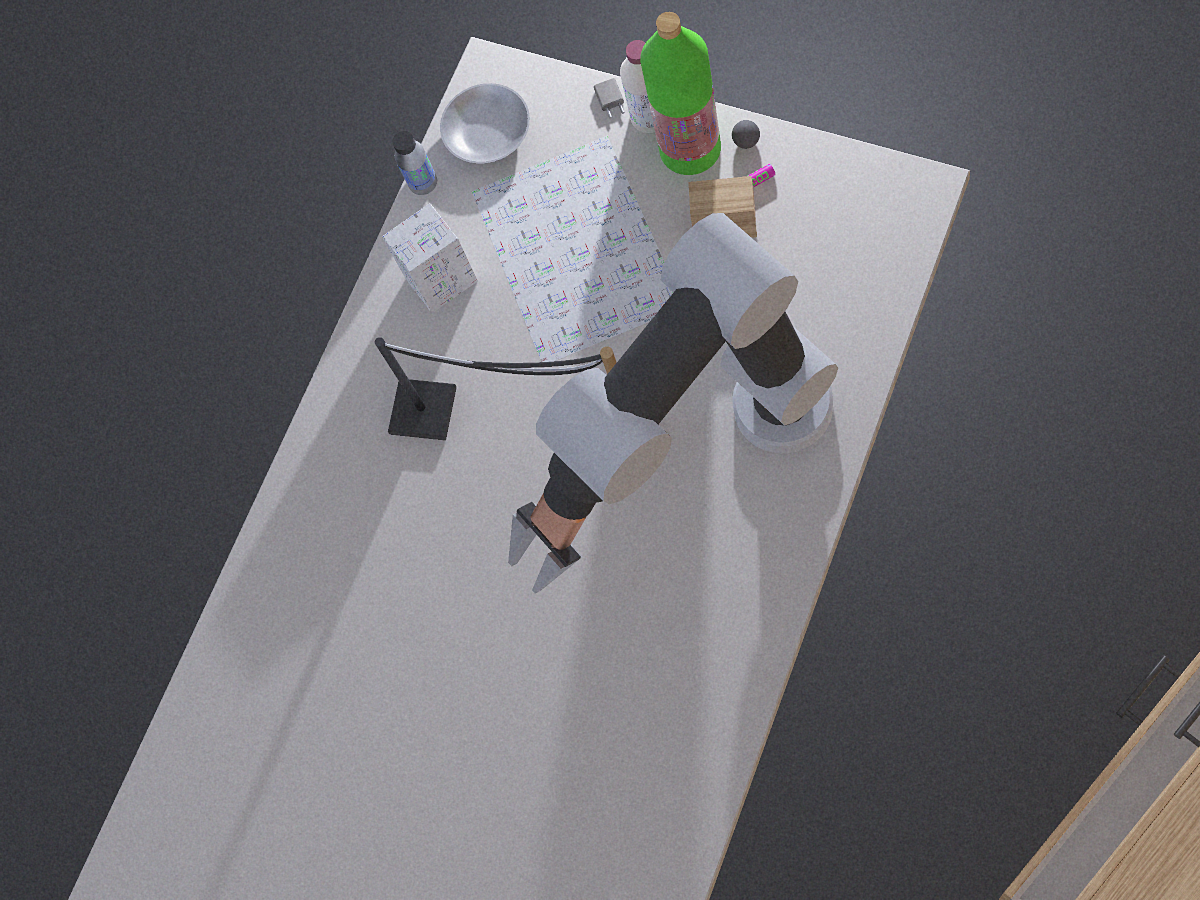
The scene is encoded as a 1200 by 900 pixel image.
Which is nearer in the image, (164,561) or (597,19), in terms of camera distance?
(164,561)

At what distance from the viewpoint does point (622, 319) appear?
2.38 metres

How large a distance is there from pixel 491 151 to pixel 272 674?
80.5 cm

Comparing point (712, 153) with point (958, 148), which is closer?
point (712, 153)

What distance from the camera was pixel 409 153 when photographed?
2.39 m

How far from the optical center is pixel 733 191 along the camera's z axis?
7.656 feet

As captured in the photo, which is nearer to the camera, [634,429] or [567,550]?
[634,429]

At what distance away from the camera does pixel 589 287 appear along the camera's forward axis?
7.874 ft

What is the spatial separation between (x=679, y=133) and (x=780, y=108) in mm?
976

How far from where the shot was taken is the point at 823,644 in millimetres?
2894

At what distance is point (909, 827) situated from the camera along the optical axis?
2.77 meters

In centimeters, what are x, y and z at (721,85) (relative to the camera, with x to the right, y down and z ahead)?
(23.1, -69.2, 329.1)

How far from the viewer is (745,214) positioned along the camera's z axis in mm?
2328

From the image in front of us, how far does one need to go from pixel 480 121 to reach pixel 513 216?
0.16 meters

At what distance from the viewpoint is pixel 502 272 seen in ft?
7.96

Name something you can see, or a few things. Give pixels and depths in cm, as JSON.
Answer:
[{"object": "bottle", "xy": [414, 164], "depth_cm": 241.1}, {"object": "box", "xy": [430, 258], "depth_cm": 230.2}]

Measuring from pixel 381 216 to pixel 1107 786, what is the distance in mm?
1703

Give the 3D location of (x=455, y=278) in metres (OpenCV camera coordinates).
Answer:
(-0.199, -0.236, 2.383)
